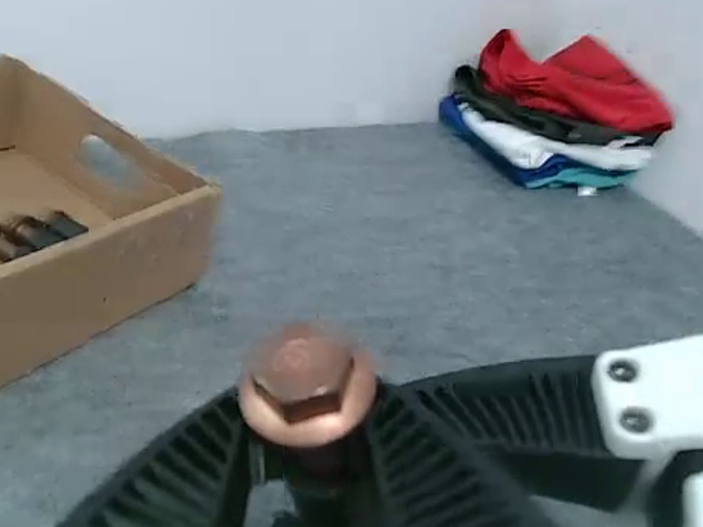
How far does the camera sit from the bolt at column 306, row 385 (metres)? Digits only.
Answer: 0.113
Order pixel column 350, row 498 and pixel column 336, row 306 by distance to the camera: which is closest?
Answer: pixel column 350, row 498
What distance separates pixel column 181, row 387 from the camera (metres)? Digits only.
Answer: 0.350
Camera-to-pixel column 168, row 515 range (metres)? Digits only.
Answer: 0.091
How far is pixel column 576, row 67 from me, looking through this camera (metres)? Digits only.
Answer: 0.741
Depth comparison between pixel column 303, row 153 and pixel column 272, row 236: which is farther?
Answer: pixel column 303, row 153
